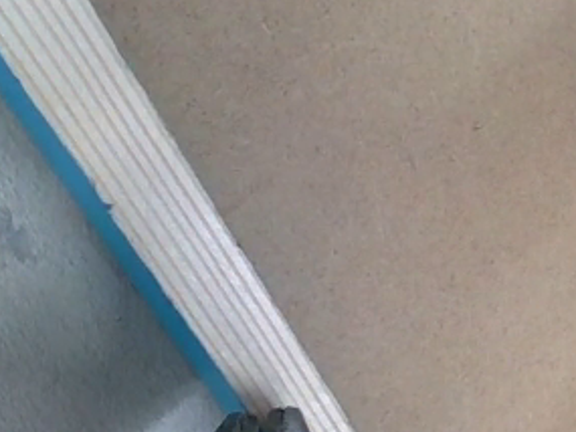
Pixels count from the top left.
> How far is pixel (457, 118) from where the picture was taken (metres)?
Approximately 0.176 metres.
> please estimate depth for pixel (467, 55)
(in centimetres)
Approximately 17.5 centimetres.
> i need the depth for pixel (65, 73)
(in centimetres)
Approximately 12.9 centimetres.
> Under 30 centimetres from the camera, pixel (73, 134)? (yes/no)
Yes.
